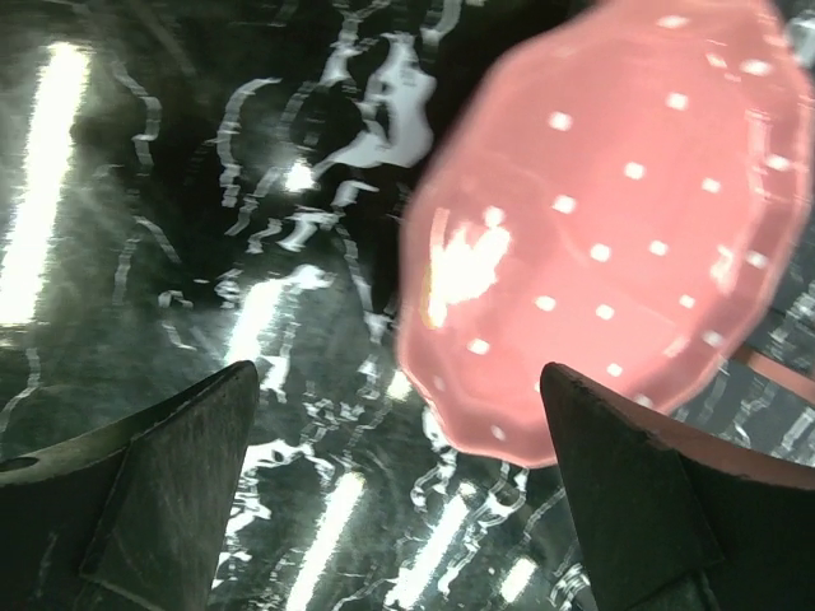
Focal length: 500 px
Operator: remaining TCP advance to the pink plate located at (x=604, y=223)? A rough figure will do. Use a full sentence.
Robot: Along the tool axis, the pink plate located at (x=604, y=223) sits beyond the tool tip by 8 centimeters.
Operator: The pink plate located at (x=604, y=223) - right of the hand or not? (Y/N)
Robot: Y
